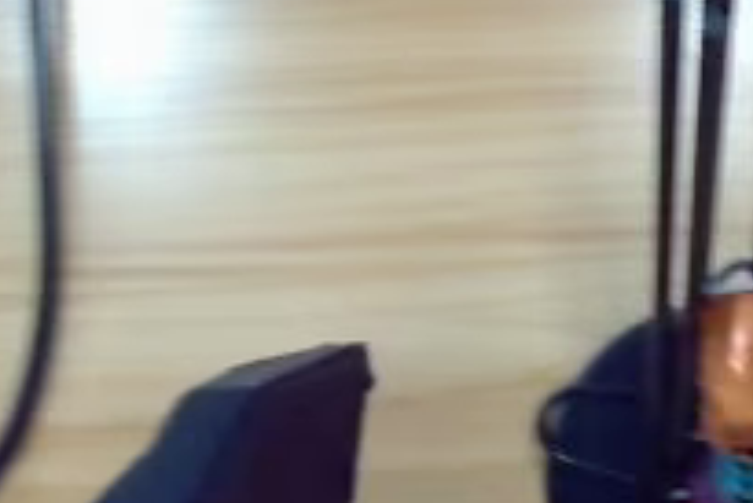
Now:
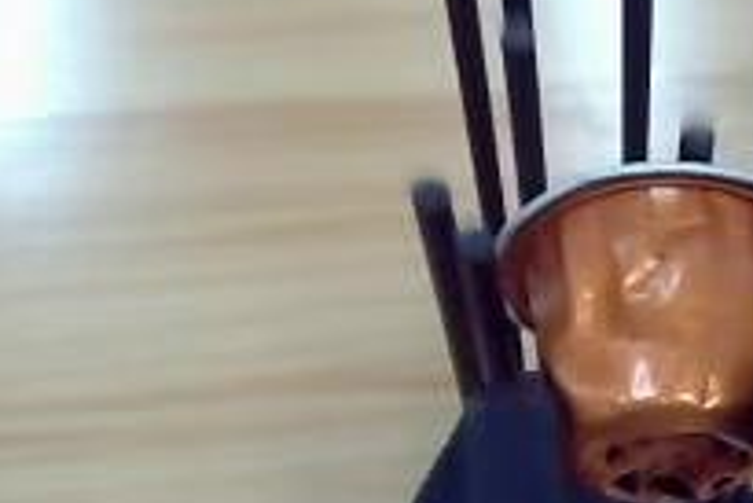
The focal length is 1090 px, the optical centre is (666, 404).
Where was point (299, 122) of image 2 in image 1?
[446, 4]
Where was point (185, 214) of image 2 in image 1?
[347, 84]
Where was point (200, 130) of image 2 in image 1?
[359, 9]
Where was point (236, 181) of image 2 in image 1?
[391, 55]
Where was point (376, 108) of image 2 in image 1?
out of view
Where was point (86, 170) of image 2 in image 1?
[260, 43]
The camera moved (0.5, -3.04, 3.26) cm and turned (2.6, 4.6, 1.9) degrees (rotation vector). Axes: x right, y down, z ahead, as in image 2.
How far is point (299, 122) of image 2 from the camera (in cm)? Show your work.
Same point in image 1: (446, 4)
Lens distortion: small
Corrected for the turn = (446, 4) rotated by (-2.6, -4.6, -1.9) degrees = (345, 61)
Parallax in y = 61 - 122 = -61 px
Pixels from centre = 61 - 404 = -343 px
Depth = (focal length · move down - pixels from centre · move ahead) / parallax = (1090 · (-3.04) - (-343) · 3.26) / (-61) = (-3313.6 - (-1118.18)) / (-61) = -2195.42 / (-61) = 36.0 cm
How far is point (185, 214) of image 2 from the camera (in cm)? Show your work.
Same point in image 1: (347, 84)
Lens distortion: small
Corrected for the turn = (347, 84) rotated by (-2.6, -4.6, -1.9) degrees = (244, 141)
Parallax in y = 141 - 214 = -73 px
Pixels from centre = 141 - 404 = -263 px
Depth = (focal length · move down - pixels from centre · move ahead) / parallax = (1090 · (-3.04) - (-263) · 3.26) / (-73) = (-3313.6 - (-857.38)) / (-73) = -2456.22 / (-73) = 33.6 cm
